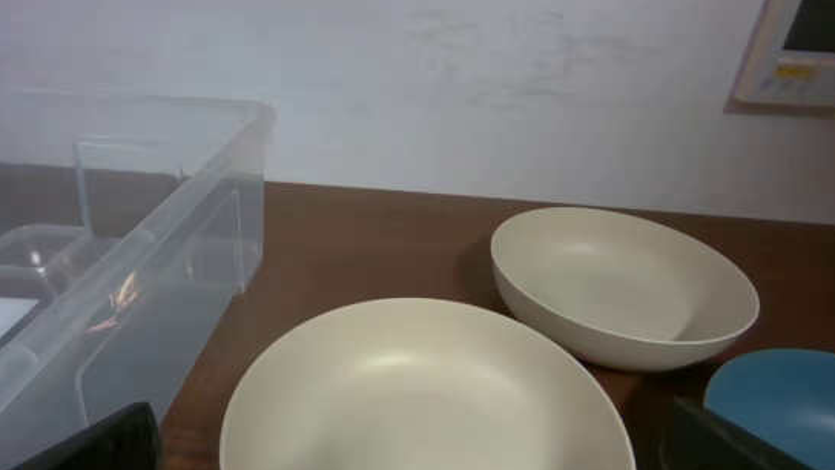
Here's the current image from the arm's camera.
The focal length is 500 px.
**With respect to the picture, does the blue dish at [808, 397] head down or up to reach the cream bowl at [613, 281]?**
up

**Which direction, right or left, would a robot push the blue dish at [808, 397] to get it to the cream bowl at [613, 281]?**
left

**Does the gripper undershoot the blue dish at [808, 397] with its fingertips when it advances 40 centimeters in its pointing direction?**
no

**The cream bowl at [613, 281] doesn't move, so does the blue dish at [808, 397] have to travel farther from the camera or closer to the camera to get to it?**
farther

